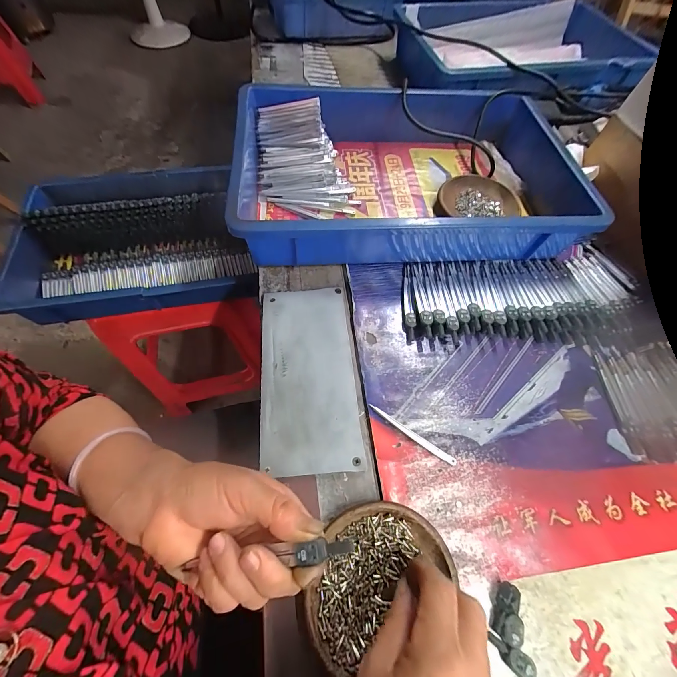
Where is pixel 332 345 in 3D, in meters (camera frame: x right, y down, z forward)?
(-0.006, 0.007, 0.325)

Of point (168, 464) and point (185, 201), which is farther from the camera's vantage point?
point (185, 201)

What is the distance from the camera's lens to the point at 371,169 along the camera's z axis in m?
0.477

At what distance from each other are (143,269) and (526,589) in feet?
2.207

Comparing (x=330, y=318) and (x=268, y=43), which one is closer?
(x=330, y=318)

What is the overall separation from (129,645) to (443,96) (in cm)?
71.4

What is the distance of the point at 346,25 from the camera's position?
0.637 meters

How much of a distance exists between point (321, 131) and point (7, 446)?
476mm

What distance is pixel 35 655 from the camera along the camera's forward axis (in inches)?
6.80

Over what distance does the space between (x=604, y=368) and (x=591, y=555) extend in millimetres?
192

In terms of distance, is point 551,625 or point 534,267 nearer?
point 551,625

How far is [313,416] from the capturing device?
29.8 cm

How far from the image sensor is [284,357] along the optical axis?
0.321m

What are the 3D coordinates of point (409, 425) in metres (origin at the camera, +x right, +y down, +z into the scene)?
(0.070, 0.086, 0.304)

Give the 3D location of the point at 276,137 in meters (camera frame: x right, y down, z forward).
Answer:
(-0.089, -0.286, 0.438)

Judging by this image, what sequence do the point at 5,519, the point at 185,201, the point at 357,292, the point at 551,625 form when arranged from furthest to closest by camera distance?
1. the point at 185,201
2. the point at 357,292
3. the point at 551,625
4. the point at 5,519

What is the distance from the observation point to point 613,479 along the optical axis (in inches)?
11.54

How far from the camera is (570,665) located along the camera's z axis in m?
0.230

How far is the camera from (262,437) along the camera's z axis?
28.8cm

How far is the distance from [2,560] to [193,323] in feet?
1.498

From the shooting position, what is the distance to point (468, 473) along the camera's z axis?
288 millimetres

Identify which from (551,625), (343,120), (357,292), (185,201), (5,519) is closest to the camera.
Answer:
(5,519)

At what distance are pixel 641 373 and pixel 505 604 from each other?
0.941 feet
